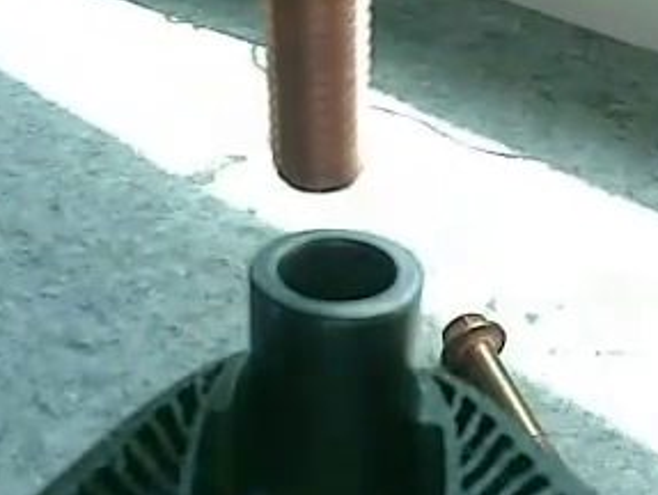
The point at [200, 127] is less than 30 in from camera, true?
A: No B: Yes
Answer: B: Yes
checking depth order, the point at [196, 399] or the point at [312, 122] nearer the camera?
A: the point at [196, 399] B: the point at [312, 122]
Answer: B: the point at [312, 122]
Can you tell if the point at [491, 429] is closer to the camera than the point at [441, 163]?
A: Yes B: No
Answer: A: Yes
